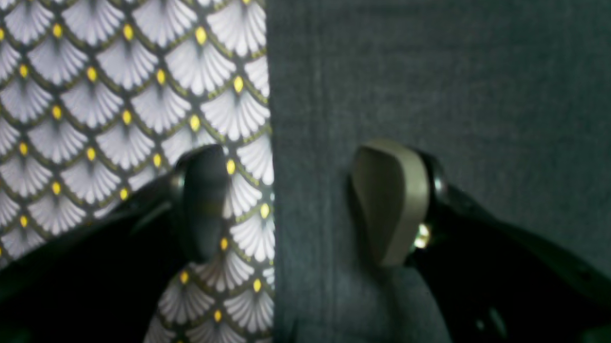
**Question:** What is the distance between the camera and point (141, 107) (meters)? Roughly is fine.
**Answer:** 0.14

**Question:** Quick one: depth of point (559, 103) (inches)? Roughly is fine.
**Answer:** 5

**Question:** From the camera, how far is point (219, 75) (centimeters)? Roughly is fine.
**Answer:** 14

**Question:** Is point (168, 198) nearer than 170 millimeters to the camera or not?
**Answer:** Yes

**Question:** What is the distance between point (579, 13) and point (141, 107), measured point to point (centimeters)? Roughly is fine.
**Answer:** 20

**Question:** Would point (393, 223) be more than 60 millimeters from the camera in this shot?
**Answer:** Yes

